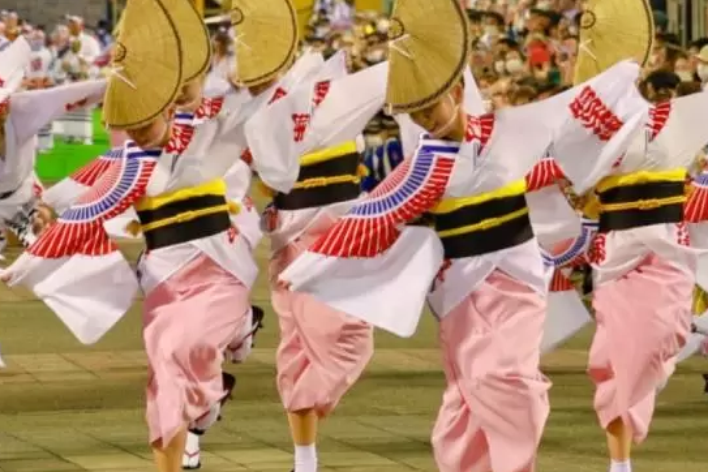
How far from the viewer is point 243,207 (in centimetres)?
1101

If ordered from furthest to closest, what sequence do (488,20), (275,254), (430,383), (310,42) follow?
(310,42)
(488,20)
(430,383)
(275,254)

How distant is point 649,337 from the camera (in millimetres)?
9941

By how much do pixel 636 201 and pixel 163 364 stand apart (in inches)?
75.1

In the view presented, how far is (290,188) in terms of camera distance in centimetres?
1067

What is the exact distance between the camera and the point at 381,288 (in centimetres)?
886

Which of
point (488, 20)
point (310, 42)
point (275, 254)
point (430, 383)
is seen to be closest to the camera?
point (275, 254)

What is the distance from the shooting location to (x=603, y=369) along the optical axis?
10.0m

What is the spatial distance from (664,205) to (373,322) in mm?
1569

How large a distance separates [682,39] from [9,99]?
46.1ft

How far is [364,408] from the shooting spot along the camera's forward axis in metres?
13.2

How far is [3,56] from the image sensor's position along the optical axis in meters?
10.9

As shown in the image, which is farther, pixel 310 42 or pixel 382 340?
pixel 310 42

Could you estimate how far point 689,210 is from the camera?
1095 cm

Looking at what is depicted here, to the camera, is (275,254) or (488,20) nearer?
(275,254)

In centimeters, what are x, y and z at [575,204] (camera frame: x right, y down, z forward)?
(96, -14, 1134)

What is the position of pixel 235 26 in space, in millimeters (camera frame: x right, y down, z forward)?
(-528, -932, 11578)

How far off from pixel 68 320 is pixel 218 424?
2630 millimetres

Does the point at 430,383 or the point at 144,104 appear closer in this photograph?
the point at 144,104

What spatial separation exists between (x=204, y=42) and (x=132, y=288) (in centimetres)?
137

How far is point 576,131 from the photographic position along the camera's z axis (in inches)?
363

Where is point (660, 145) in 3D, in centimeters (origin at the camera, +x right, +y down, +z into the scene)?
(116, -34, 993)

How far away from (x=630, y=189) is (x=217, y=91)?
2.69 metres
